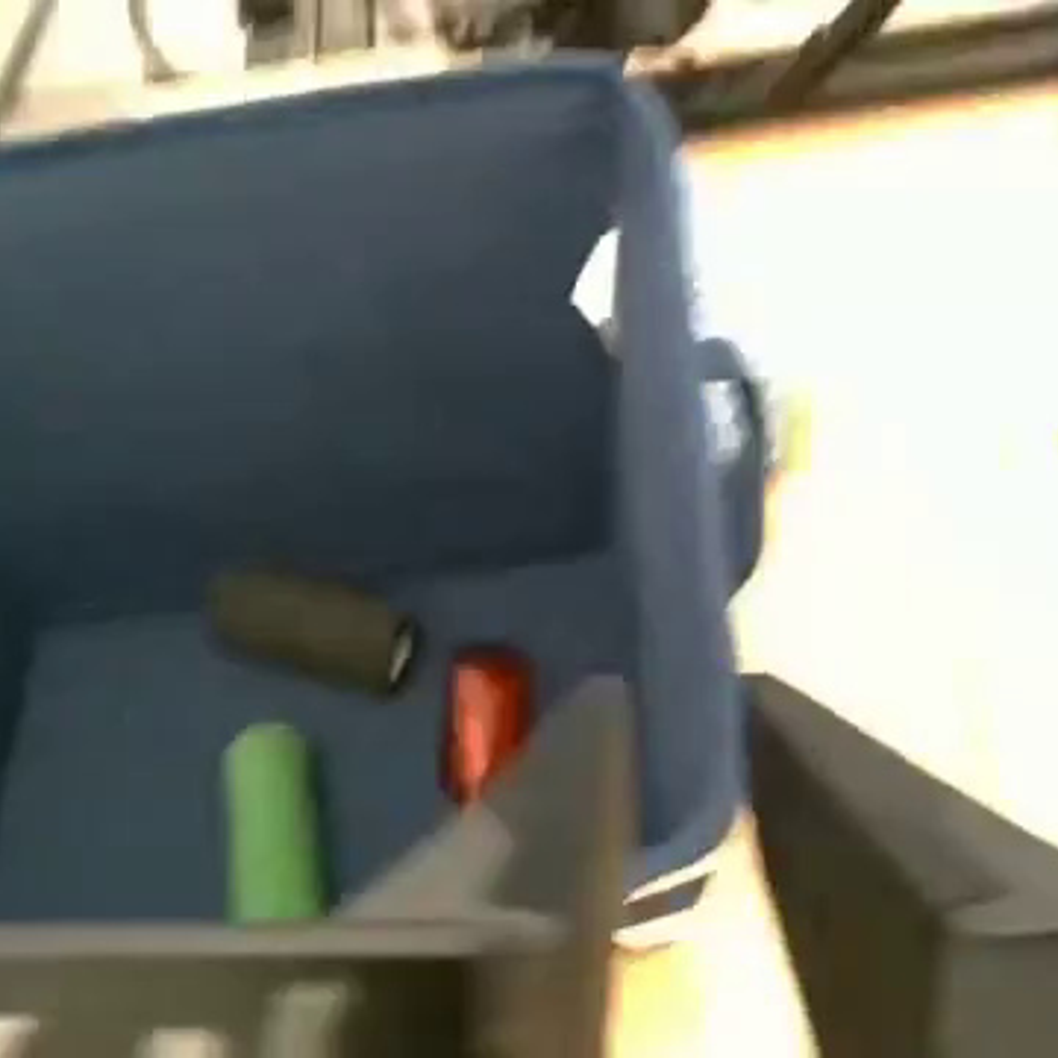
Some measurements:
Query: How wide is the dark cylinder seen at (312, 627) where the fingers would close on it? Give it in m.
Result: 0.044 m
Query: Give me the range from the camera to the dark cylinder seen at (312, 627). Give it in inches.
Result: 18.0 in
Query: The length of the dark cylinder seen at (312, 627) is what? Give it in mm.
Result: 107 mm
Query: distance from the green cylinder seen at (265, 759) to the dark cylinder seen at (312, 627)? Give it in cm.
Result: 6.6 cm
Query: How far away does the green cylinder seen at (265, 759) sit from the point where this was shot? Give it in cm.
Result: 42.3 cm
